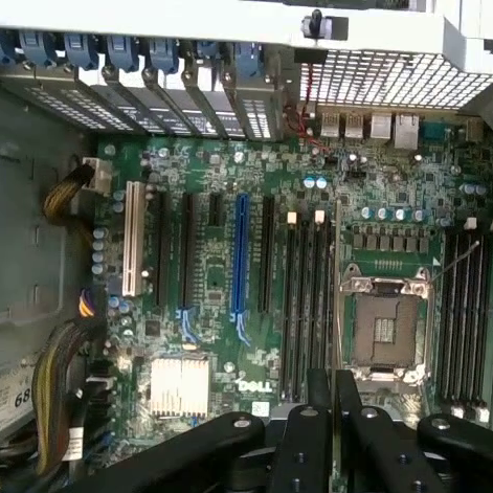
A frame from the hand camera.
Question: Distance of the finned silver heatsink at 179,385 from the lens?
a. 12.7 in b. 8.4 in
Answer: a

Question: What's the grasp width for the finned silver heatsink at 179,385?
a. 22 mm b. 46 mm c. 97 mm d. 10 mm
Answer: b

